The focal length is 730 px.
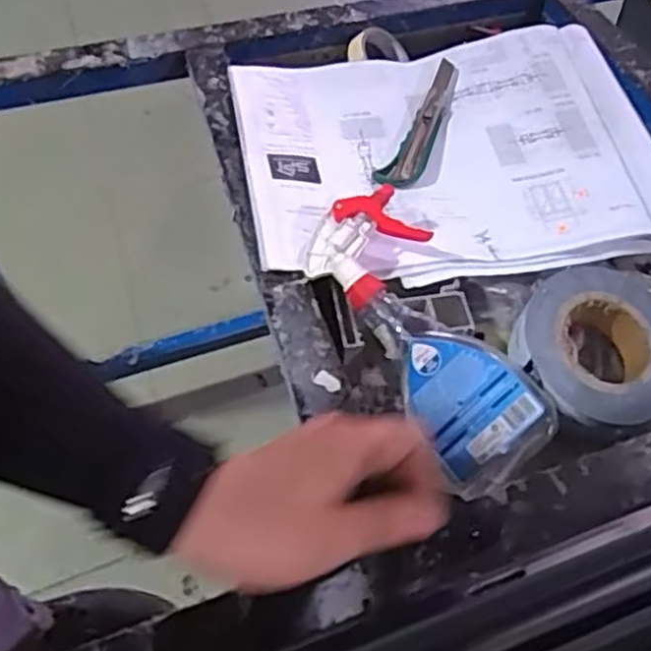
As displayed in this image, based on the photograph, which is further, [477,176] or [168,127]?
[168,127]

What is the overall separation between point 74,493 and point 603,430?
41.2cm

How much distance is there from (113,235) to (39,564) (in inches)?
29.07

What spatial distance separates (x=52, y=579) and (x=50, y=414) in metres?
1.016

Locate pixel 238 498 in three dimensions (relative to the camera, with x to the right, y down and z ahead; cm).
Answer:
(-4.1, 8.0, 38.2)

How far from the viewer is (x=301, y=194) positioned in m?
0.706

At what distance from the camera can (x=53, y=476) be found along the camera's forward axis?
1.333 feet

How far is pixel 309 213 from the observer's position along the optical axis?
27.17 inches

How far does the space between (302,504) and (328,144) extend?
0.476m

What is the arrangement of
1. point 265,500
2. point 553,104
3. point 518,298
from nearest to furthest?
point 265,500 < point 518,298 < point 553,104

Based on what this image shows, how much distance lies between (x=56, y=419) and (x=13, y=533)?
39.99 inches

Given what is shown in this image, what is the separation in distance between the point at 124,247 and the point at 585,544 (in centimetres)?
149.6

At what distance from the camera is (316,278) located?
639 mm

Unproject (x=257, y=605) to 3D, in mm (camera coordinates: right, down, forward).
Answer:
(-41, 171, 508)

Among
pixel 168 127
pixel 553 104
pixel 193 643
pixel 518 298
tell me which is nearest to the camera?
pixel 193 643

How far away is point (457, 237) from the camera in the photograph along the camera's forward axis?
0.709 metres

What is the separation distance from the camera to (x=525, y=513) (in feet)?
1.746

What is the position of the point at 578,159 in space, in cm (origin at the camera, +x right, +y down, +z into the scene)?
(26.9, -17.5, 74.2)

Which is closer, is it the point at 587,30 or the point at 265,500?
the point at 265,500

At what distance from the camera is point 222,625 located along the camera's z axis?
1.650 ft

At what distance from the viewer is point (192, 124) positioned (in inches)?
73.19

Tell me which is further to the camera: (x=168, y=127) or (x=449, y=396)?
(x=168, y=127)

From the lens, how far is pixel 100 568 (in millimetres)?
1327
